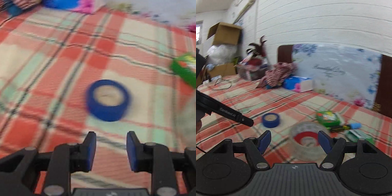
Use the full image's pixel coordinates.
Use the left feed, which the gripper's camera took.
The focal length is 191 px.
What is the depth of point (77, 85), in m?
0.258
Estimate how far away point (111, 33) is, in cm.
36.5
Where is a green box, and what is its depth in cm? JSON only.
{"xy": [190, 68], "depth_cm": 30.0}
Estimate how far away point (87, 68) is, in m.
0.285
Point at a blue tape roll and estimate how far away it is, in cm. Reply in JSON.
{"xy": [108, 100], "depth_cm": 24.1}
